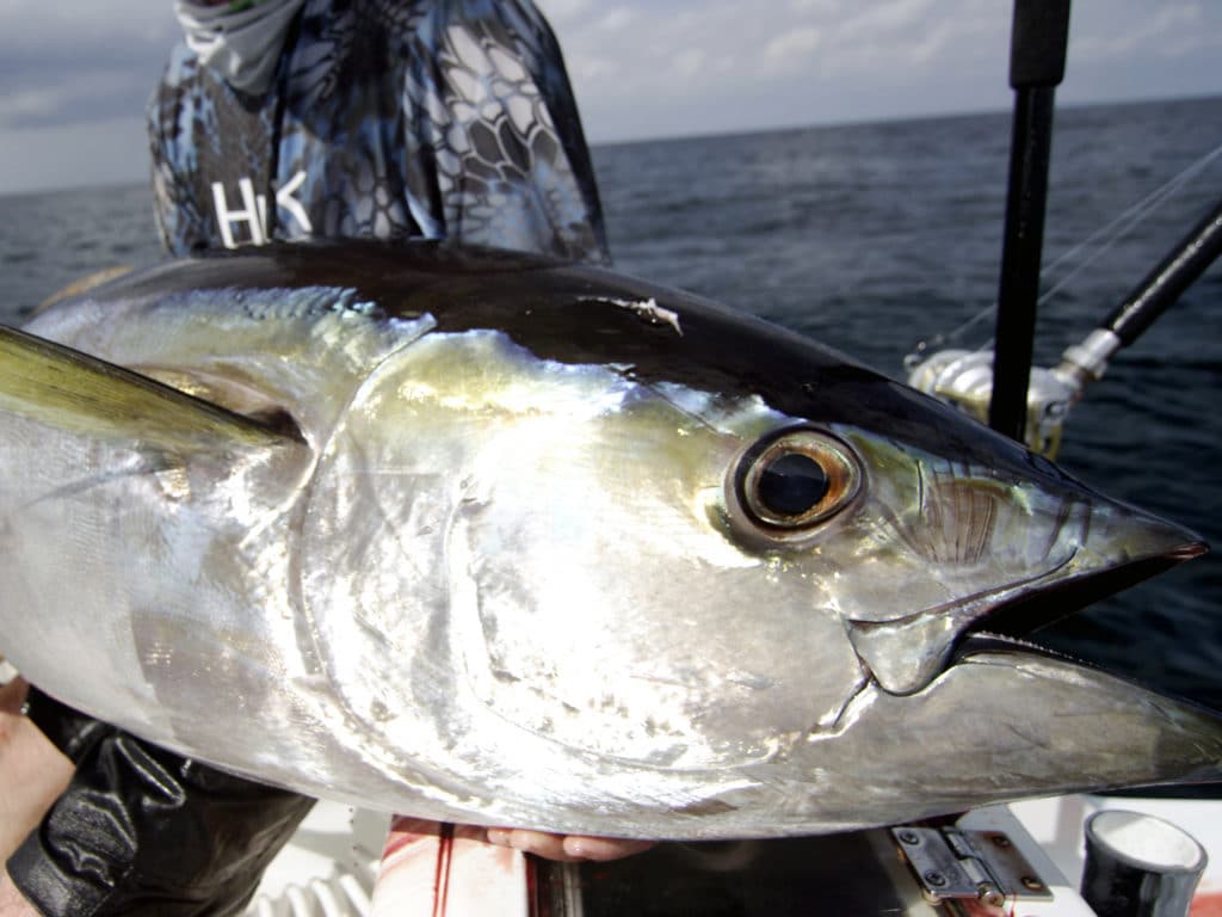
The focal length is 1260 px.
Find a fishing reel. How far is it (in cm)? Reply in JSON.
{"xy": [1040, 393], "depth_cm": 99.3}
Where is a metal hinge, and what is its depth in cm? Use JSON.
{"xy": [968, 866], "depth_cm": 46.6}
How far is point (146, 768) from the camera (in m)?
0.503
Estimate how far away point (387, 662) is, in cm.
35.4
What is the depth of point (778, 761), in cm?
33.6
